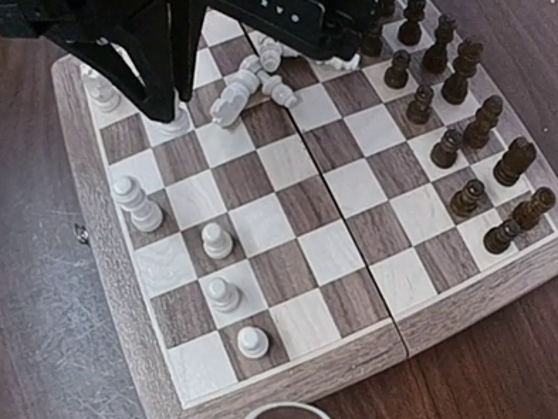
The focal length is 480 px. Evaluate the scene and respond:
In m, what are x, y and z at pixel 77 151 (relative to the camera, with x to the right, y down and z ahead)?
(-0.133, -0.039, 0.298)

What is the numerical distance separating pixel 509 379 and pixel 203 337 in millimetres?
182

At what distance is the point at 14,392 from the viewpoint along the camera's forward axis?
0.862 feet

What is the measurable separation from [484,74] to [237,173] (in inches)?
7.33

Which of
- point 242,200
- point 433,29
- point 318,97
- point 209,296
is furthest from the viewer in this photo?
point 433,29

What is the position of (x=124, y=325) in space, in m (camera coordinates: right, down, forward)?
(-0.087, 0.065, 0.255)

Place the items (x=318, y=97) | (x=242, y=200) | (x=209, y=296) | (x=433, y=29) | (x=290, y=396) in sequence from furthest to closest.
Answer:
(x=433, y=29) > (x=318, y=97) > (x=242, y=200) > (x=209, y=296) > (x=290, y=396)

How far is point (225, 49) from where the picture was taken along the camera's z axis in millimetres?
322

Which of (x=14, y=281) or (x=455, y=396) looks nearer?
(x=455, y=396)

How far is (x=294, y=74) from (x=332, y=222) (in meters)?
0.11

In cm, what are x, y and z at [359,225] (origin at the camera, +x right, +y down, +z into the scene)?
(4.6, 0.9, 27.0)

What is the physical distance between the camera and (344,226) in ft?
0.89

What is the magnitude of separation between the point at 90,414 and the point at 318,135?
22.0 cm

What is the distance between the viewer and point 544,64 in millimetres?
342

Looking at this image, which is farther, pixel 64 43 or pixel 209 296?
pixel 209 296

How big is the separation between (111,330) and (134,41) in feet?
0.60

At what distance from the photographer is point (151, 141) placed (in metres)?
0.30

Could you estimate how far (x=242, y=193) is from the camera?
28.0 centimetres

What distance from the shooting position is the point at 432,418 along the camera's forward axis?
251 mm

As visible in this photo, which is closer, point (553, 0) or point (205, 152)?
point (205, 152)

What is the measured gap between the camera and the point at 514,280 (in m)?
0.25

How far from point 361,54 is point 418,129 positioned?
0.07 metres

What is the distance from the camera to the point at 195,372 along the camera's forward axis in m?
0.24
